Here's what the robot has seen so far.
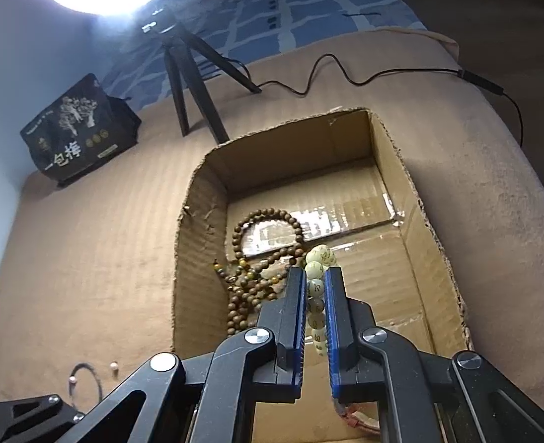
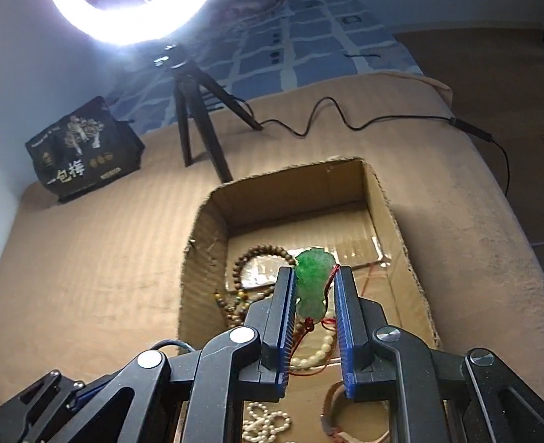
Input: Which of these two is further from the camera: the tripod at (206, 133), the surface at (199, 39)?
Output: The surface at (199, 39).
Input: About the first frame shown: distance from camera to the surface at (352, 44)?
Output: Roughly 0.420 metres.
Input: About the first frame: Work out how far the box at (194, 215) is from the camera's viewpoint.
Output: Roughly 0.262 metres.
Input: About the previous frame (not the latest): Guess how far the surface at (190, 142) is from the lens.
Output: Roughly 0.425 metres.
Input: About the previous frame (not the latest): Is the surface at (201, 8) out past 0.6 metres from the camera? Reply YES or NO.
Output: YES.
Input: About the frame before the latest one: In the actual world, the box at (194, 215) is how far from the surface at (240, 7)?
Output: Roughly 0.841 metres.
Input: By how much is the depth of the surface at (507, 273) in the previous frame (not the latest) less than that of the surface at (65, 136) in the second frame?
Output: 0.274 metres.
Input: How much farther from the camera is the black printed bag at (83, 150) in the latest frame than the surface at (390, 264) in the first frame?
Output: 0.258 metres.
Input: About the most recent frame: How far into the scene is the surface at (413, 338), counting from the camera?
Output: Roughly 0.074 metres.
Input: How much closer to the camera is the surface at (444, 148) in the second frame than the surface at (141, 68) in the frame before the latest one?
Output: 0.435 metres.
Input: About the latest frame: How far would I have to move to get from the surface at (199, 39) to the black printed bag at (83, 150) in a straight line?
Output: Roughly 0.718 metres.
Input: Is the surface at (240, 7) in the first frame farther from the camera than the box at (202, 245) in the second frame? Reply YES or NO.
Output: YES.
